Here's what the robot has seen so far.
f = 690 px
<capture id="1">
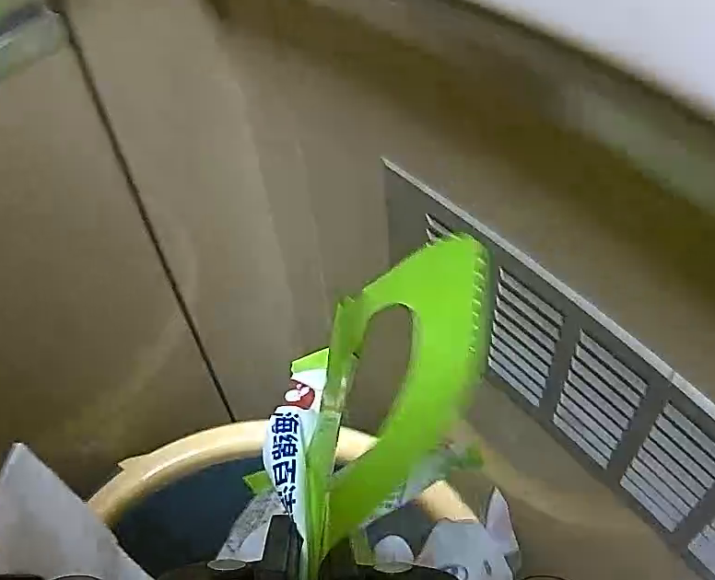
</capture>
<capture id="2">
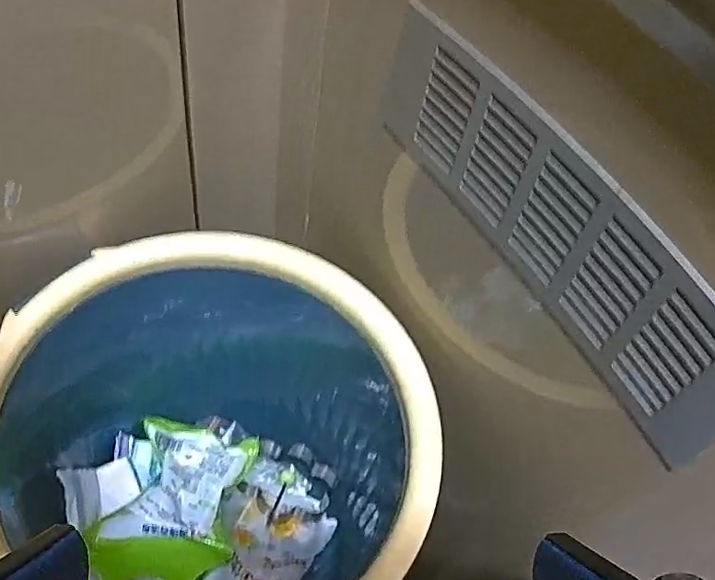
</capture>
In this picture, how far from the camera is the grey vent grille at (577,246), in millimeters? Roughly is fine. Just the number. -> 274
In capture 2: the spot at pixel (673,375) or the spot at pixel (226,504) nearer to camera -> spot at pixel (673,375)
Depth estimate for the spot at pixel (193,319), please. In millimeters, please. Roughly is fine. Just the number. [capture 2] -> 481
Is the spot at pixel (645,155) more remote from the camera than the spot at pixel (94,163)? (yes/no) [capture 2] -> No
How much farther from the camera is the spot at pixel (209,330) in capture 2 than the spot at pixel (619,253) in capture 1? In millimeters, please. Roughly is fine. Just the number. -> 299
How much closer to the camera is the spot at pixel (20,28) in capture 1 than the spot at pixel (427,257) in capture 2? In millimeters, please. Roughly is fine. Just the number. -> 139
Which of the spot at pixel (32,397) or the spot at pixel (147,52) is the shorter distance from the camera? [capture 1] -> spot at pixel (147,52)
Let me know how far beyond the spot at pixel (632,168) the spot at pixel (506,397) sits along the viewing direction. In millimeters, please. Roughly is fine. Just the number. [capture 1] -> 129
